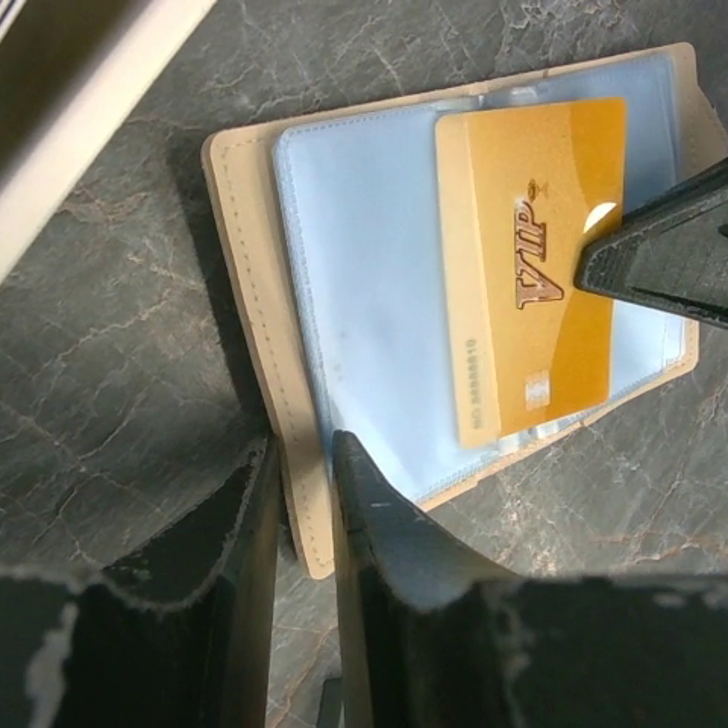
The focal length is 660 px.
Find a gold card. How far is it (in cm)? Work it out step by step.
Location: (527, 160)
Opposite edges: (529, 109), (551, 419)
Size in the image = √((551 - 529)² + (419 - 109)²) = 311 px
True size ≈ 8.3 cm
Depth = focal length · true size / size in the image = 660 · 8.3 / 311 = 17.6 cm
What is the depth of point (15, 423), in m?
0.126
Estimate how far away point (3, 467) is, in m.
0.126
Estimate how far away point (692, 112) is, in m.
0.201
